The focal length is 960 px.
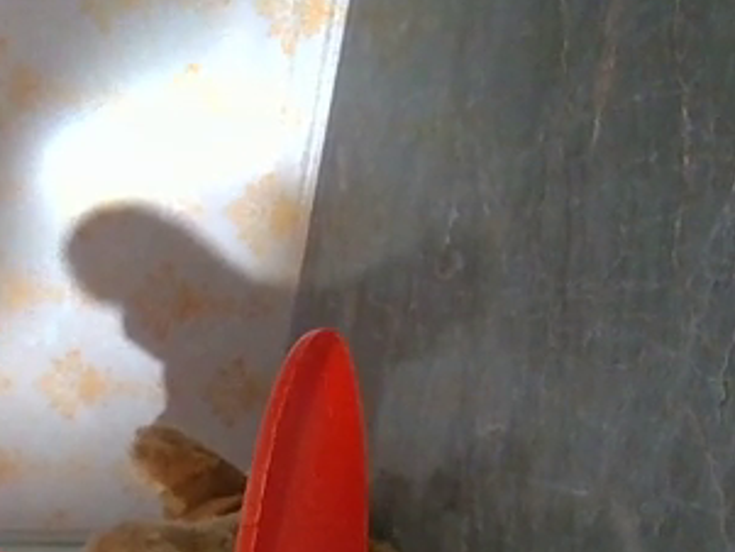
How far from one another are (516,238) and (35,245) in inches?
14.33

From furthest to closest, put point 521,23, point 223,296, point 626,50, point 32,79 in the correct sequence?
point 223,296
point 32,79
point 521,23
point 626,50

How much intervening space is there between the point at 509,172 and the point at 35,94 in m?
0.335

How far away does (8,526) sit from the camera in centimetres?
71.3

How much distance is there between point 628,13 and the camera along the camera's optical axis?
1.208ft

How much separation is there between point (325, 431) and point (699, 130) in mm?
234

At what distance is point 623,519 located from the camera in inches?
13.58

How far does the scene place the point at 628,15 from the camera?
368 mm

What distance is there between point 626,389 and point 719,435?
4.7 cm

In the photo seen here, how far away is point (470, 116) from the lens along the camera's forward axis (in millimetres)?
478

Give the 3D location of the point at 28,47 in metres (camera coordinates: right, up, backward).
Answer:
(-0.217, 0.146, -0.600)

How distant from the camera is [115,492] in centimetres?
73.2

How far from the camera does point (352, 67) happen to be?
638 mm

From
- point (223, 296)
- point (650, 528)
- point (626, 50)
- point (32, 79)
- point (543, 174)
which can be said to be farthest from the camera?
point (223, 296)

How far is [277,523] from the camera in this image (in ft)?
0.342

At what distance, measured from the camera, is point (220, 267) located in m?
0.694

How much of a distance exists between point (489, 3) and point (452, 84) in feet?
0.149

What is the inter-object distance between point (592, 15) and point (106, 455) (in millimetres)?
497

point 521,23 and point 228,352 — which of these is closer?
point 521,23

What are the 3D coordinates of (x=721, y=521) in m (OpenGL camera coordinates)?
(0.106, -0.075, -0.302)

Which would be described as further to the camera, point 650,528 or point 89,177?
point 89,177

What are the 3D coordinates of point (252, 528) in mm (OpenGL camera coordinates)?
(-12, -26, -98)

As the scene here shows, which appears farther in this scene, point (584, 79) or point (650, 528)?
point (584, 79)
